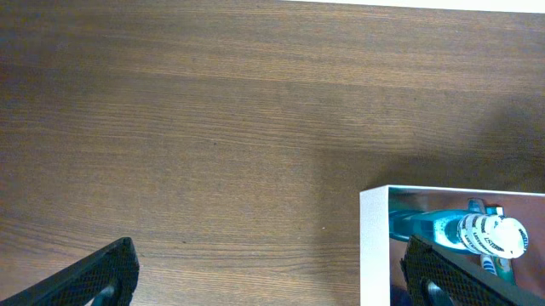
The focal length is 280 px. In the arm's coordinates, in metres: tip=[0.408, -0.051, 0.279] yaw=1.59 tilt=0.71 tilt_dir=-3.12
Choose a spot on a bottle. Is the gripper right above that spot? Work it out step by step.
Bottle: pixel (470, 232)
Spot straight below the gripper: (273, 231)
Offset right in the image: about 0.163 m
Offset up in the image: about 0.004 m
Image right, in the arm's axes = (cos(yaw), sin(yaw)) = (cos(1.59), sin(1.59)) = (-0.019, 1.000)
Image up, in the arm's axes = (-sin(yaw), cos(yaw)) = (-1.000, -0.019)
Move = offset right * image right + offset up * image up = 0.163 * (-0.019, 1.000) + 0.004 * (-1.000, -0.019) = (-0.007, 0.163) m
New position = tip + move = (0.408, -0.051) + (-0.007, 0.163) = (0.401, 0.112) m
Distance to move = sqrt((-0.007)^2 + 0.163^2) = 0.163 m
Lined up (within 0.02 m)? 0.163 >= 0.02, so no
